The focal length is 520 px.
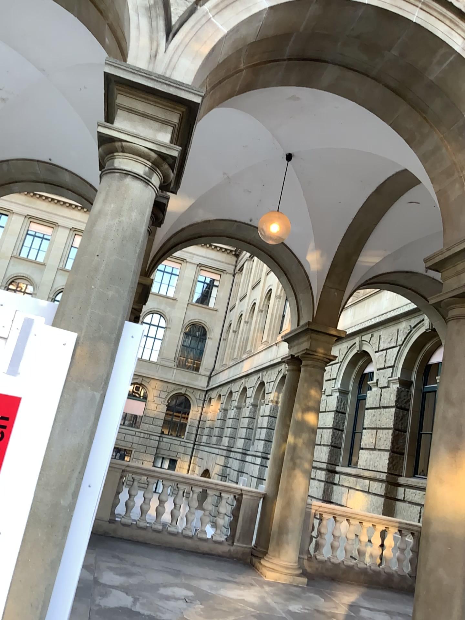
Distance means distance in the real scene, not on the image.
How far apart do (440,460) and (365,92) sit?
3235 millimetres

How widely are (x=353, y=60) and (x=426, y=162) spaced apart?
1.15 meters

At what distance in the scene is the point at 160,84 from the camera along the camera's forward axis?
10.3ft

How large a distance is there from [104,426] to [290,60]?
134 inches

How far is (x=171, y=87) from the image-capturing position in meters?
3.16

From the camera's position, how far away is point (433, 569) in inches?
152

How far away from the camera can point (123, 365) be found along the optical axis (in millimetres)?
3211

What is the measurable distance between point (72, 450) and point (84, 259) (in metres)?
1.07

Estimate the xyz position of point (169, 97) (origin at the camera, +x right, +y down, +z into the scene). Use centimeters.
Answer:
(-38, -127, 318)

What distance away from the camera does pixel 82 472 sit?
116 inches

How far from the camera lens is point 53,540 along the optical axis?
8.83 ft

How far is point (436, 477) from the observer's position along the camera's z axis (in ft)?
12.8

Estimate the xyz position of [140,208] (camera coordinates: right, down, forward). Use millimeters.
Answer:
(-549, -573, 3104)

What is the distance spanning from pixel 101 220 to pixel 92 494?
1662mm

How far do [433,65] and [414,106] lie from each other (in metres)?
0.47

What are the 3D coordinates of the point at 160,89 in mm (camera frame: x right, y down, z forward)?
(-438, -1304, 3145)

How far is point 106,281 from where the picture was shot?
2979mm

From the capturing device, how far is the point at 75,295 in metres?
2.92
